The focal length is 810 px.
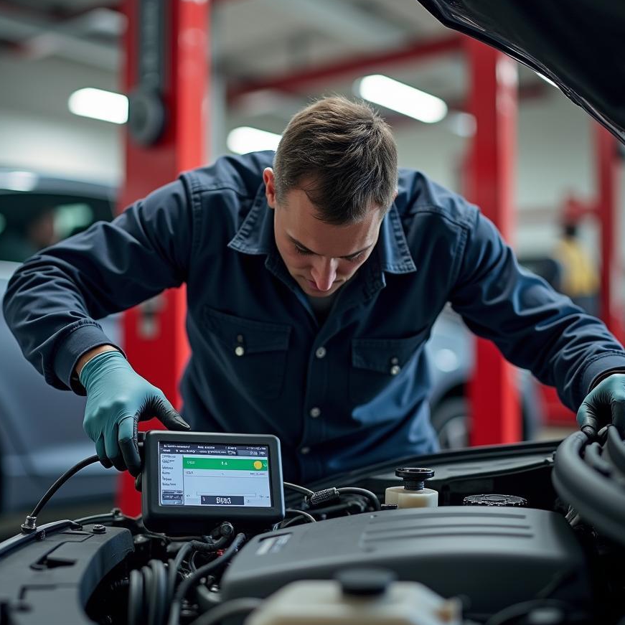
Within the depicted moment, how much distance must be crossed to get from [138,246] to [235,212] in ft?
0.66

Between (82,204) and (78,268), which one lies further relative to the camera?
(82,204)

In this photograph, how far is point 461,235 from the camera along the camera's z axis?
1592 millimetres

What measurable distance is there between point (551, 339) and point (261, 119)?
1049 centimetres

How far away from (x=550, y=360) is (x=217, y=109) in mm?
7915

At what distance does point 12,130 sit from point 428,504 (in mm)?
8385

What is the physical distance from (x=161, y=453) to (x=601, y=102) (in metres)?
0.71

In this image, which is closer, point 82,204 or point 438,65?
point 82,204

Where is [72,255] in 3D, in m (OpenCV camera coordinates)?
(-0.45, -0.11, 1.49)

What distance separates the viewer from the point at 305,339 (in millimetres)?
1535

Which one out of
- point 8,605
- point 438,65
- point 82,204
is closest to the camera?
point 8,605

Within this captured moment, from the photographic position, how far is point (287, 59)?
937cm

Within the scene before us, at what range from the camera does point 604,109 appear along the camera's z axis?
1023 millimetres

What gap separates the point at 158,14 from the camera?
2875 millimetres

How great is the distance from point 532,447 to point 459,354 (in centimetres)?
247

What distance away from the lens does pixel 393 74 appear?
9650 mm

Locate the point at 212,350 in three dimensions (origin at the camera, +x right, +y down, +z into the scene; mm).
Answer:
(-198, 75, 1587)

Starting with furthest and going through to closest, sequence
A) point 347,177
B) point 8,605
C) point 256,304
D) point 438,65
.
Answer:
point 438,65
point 256,304
point 347,177
point 8,605

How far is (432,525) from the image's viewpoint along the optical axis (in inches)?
32.4

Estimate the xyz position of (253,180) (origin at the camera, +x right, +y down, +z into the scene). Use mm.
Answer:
(-119, -268, 1640)

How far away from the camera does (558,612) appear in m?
0.66

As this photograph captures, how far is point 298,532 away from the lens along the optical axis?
88 centimetres
